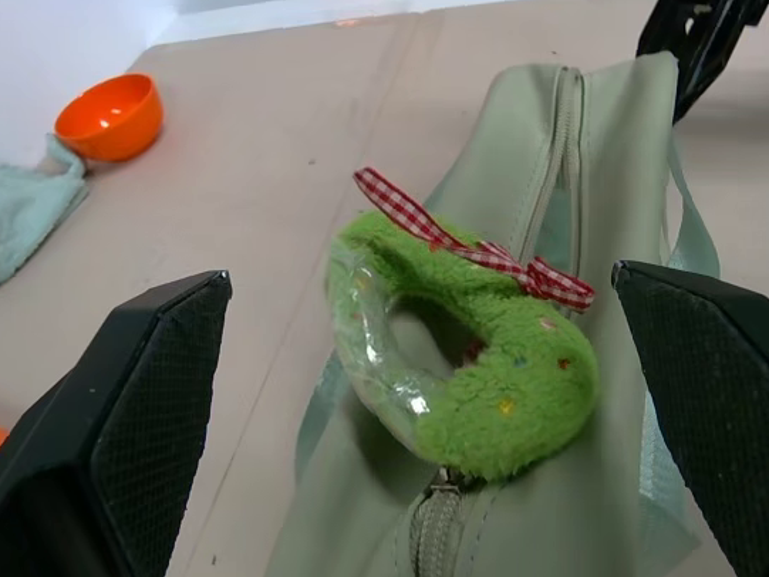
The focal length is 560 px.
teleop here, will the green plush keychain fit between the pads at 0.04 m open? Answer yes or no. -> no
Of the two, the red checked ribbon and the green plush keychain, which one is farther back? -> The red checked ribbon is more distant.
